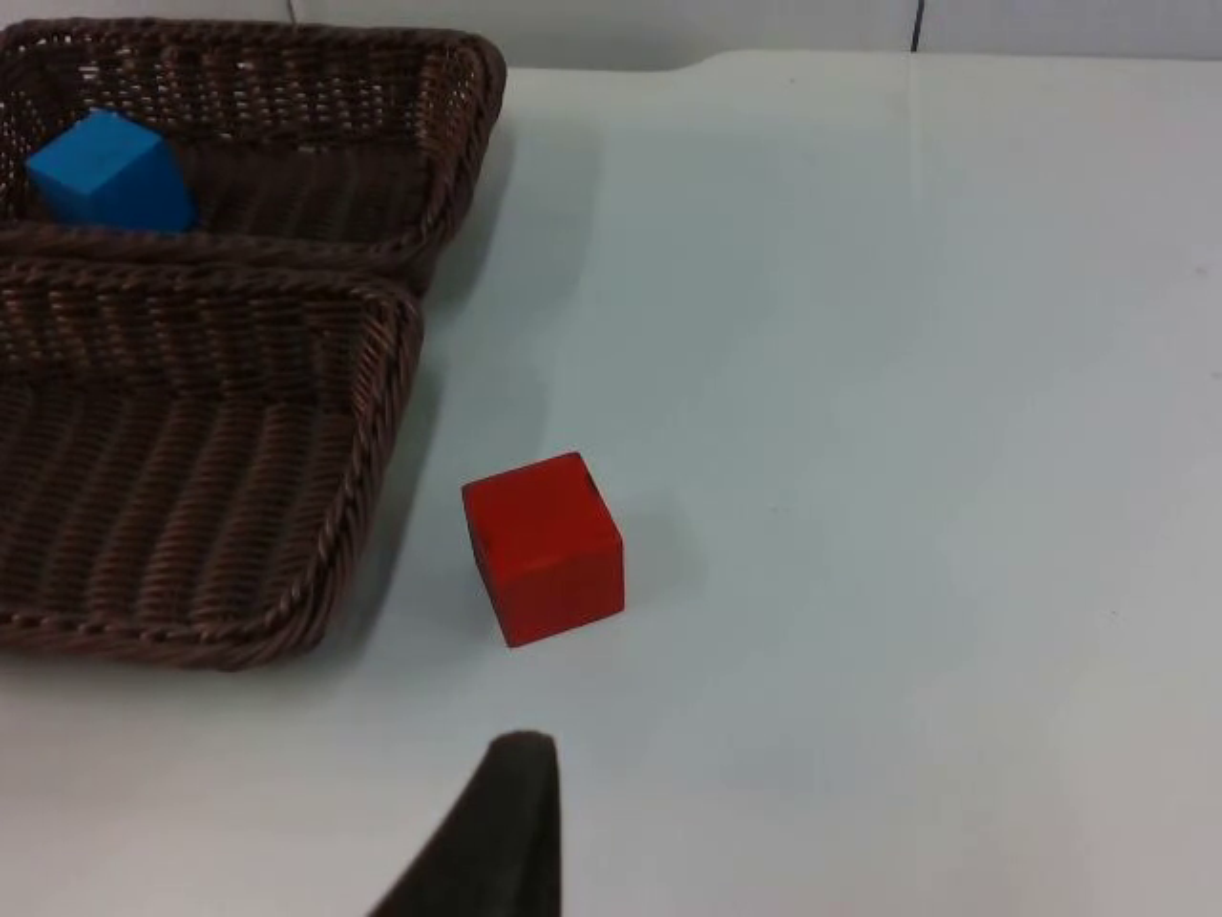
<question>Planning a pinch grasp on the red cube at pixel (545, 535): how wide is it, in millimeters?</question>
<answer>53 millimetres</answer>
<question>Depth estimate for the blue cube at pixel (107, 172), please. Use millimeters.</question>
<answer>559 millimetres</answer>
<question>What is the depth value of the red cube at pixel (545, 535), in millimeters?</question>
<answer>431 millimetres</answer>
